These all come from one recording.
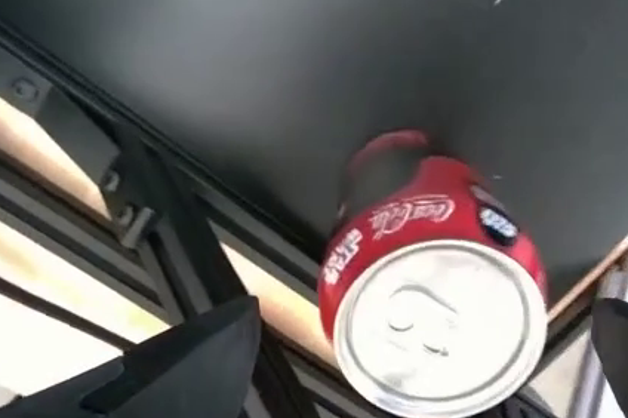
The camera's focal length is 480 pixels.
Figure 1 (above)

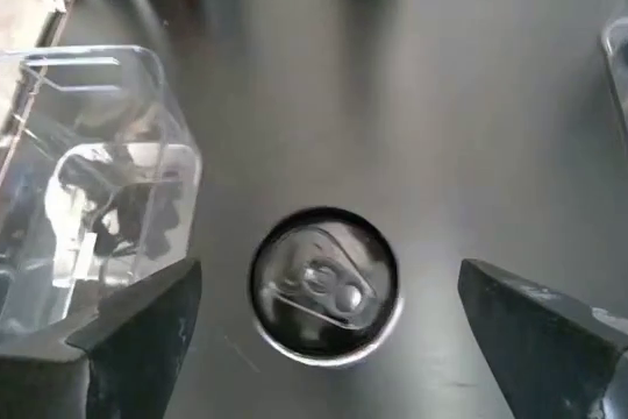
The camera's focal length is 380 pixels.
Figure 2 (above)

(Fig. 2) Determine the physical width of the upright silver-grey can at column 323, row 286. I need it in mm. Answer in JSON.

{"answer_mm": 111}

